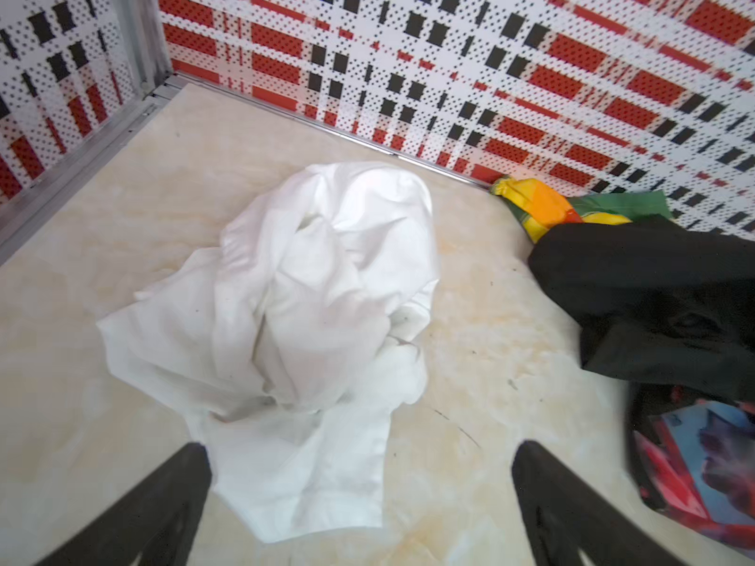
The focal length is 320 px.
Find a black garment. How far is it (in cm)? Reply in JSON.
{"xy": [686, 305], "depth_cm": 32.6}
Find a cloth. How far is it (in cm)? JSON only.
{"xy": [271, 340], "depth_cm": 22.6}
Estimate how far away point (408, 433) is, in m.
0.262
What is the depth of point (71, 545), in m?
0.062
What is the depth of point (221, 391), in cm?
23.0
